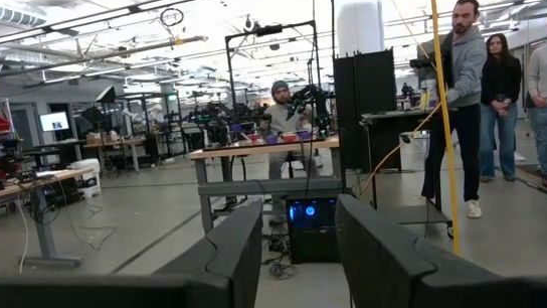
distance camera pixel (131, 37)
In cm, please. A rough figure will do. 513
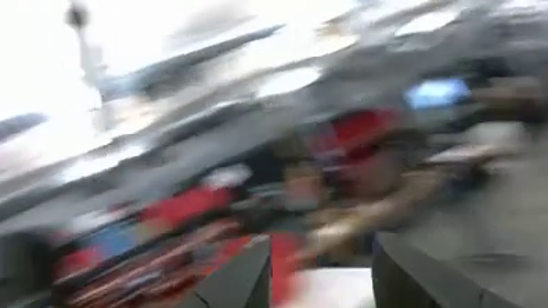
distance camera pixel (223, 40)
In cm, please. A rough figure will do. 340
